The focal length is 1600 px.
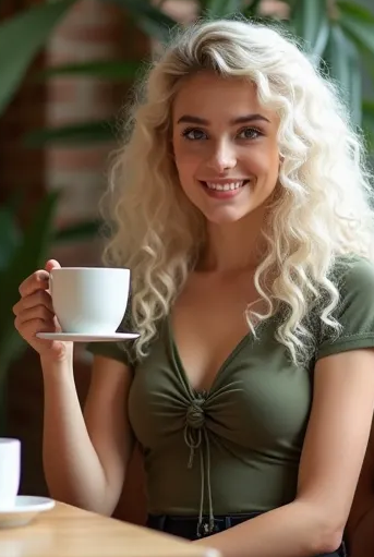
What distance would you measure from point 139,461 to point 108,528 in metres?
1.32

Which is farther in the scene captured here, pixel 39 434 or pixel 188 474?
pixel 39 434

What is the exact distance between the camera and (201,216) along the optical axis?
2408 mm

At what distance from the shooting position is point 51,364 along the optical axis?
207cm

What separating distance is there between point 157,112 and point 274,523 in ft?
2.22

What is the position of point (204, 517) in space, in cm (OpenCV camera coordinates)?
(2, 32, 210)

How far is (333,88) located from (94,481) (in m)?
0.75

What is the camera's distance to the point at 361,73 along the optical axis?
3767 millimetres

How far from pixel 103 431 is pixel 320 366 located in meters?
0.36

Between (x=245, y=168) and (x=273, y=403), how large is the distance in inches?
13.4

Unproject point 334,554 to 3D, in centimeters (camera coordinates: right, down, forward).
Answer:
(19, 36, 209)

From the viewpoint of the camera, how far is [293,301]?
2129mm

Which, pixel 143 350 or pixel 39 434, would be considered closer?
pixel 143 350

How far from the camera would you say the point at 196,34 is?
2258mm

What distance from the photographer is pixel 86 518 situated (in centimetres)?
166

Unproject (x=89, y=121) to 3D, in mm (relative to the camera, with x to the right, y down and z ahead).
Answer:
(-238, -385, 3920)

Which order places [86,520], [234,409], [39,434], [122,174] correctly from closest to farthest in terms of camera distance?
[86,520] < [234,409] < [122,174] < [39,434]

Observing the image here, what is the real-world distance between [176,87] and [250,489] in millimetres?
595

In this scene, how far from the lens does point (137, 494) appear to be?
9.39ft

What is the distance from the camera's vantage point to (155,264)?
2345mm

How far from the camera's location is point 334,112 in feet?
7.65

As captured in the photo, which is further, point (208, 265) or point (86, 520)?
point (208, 265)

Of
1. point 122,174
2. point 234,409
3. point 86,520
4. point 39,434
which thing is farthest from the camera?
point 39,434
